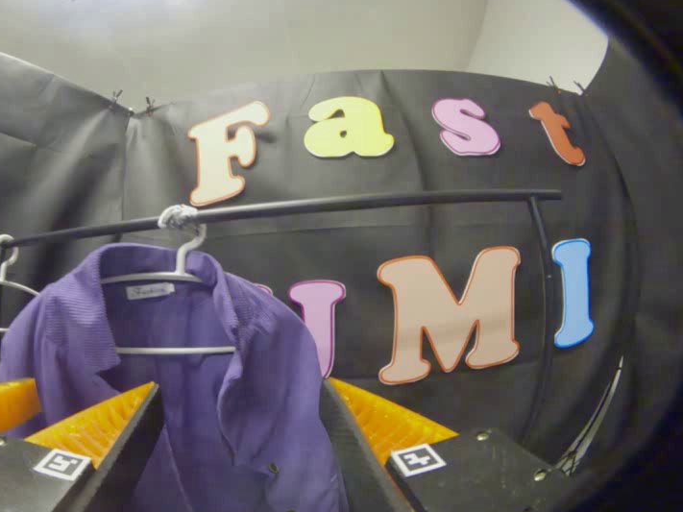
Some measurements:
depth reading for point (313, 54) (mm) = 982
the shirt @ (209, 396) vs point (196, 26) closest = shirt @ (209, 396)
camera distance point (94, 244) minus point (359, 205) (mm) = 211
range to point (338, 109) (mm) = 809
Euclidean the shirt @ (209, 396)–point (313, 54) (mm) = 1291
